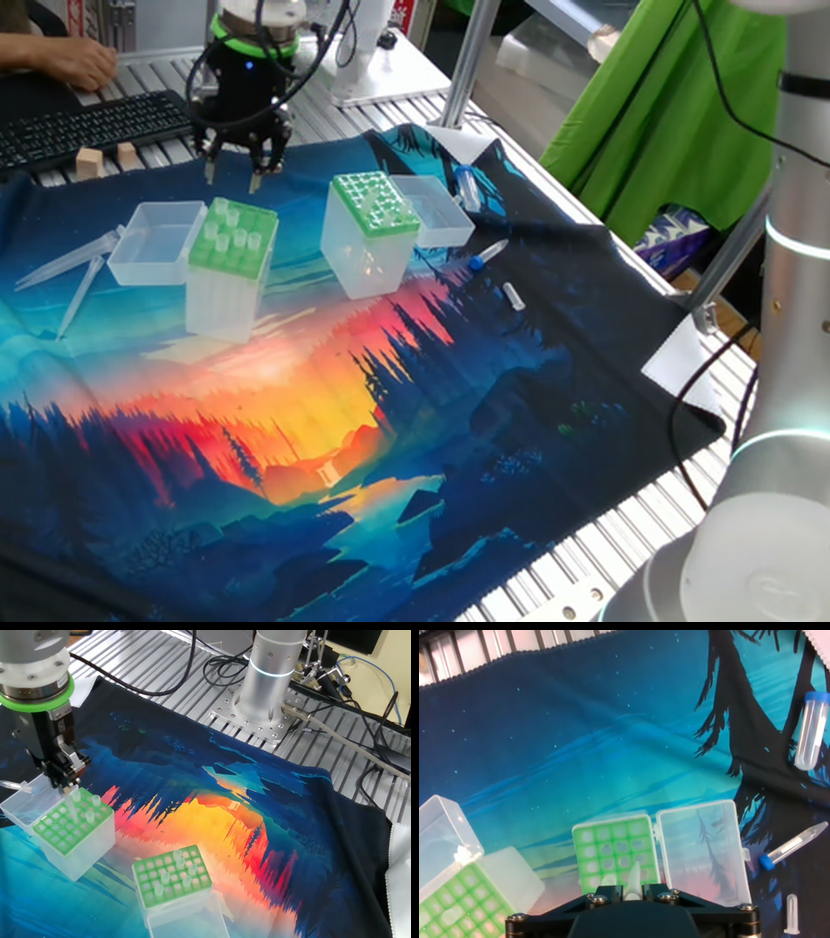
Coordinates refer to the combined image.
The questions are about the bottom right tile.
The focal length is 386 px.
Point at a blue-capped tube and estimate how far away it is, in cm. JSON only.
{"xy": [811, 729], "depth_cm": 52.3}
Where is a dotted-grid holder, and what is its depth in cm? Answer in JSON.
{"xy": [613, 854], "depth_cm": 42.2}
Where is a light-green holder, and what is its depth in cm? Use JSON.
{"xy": [449, 904], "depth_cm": 42.7}
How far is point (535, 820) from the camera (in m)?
0.558
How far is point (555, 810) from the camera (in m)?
0.557
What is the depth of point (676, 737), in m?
0.544
